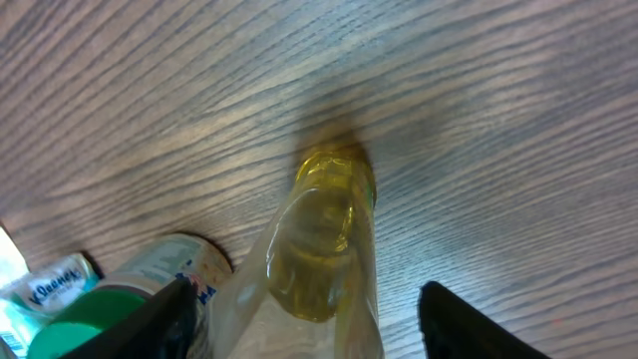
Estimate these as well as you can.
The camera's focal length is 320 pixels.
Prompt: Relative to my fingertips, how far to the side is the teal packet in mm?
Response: Maybe 169 mm left.

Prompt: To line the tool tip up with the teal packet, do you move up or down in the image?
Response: Down from the camera's view.

